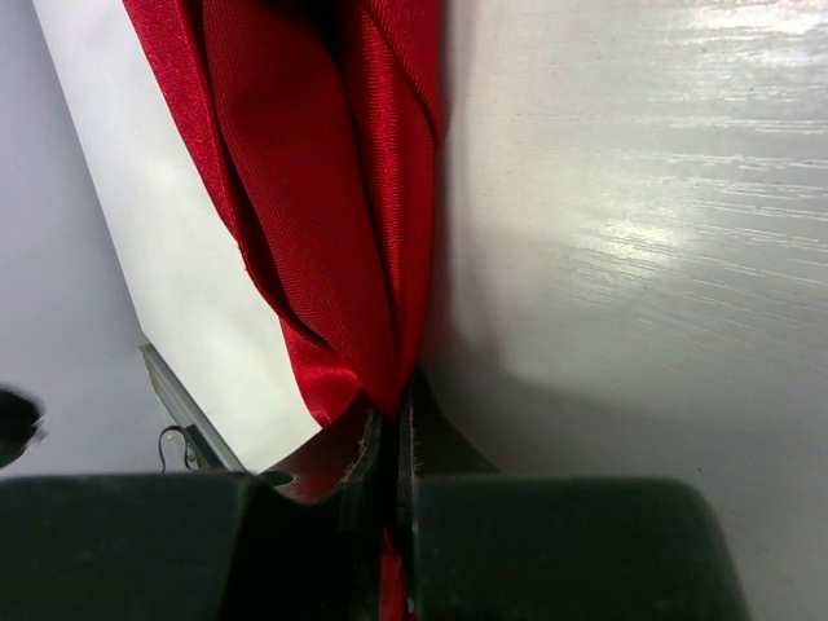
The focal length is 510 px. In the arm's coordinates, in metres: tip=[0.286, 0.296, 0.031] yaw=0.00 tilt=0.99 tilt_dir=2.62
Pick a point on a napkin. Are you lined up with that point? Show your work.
Napkin: at (324, 168)
Where the gripper would land if lowered straight down: (416, 372)
Offset right in the picture ≈ 0.005 m (as if seen from straight overhead; perspective puts the point's pixel left of the landing spot)
Offset up in the picture ≈ 0.063 m
Picture right, in the arm's axes = (cos(yaw), sin(yaw)) = (cos(0.00), sin(0.00)) = (1.000, 0.000)
Picture up, in the arm's axes = (-sin(yaw), cos(yaw)) = (0.000, 1.000)
Move = offset right × picture right + offset up × picture up = 0.005 × (1.000, 0.000) + 0.063 × (0.000, 1.000) = (0.005, 0.063) m
New position = tip + move = (0.286, 0.296) + (0.005, 0.063) = (0.291, 0.359) m
Length of the move = √(0.005² + 0.063²) = 0.063 m
Lined up (within 0.02 m)? 0.063 ≥ 0.02, so no
